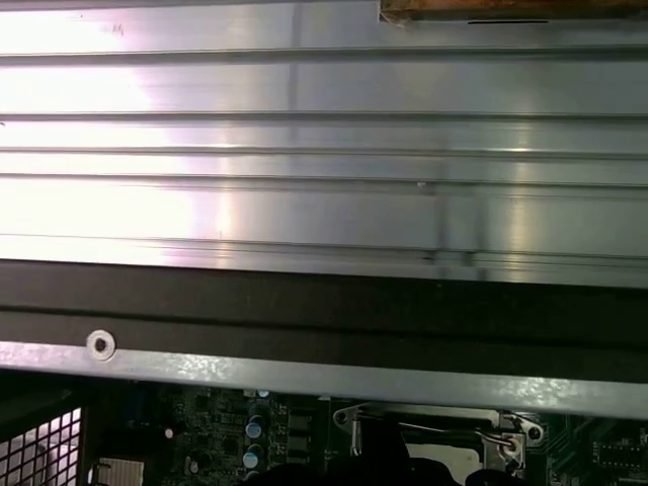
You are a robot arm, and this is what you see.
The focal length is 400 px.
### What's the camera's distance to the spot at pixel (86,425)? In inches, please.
Close to 8 in.

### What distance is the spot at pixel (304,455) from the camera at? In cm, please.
About 20 cm.

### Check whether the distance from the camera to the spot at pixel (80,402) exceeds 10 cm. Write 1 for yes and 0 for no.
1

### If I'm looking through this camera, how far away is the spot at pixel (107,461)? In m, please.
0.19 m or so.

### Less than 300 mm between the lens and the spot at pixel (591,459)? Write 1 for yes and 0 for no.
1

